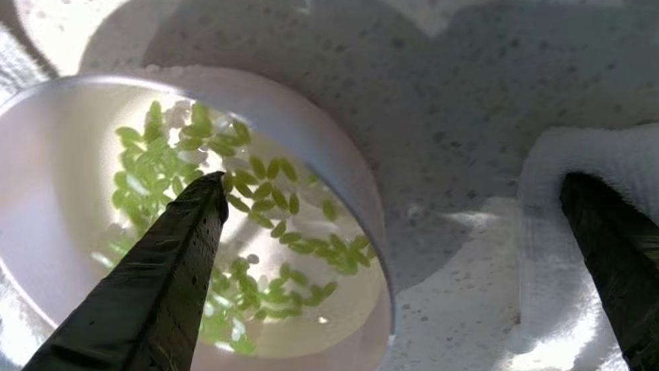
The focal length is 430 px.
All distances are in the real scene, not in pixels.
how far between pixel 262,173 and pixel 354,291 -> 5.5 centimetres
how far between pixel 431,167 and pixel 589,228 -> 5.0 centimetres
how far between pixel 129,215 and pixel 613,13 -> 15.9 centimetres
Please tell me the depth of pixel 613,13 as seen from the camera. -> 10.0 centimetres
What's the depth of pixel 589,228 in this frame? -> 10.2 centimetres
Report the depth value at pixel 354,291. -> 15.0 centimetres
